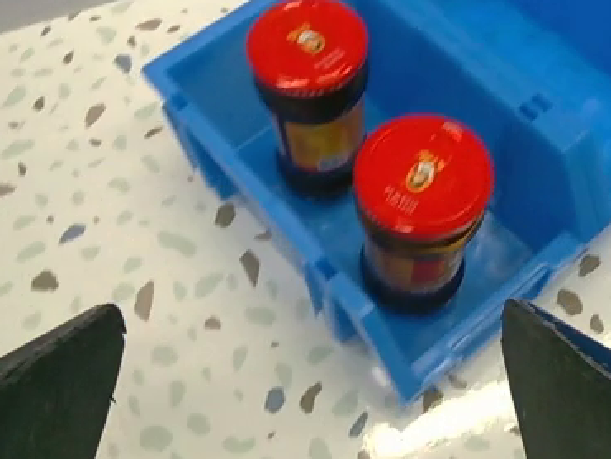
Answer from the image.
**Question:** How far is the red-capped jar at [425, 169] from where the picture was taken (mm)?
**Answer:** 305 millimetres.

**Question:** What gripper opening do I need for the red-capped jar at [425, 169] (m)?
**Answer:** 0.058 metres.

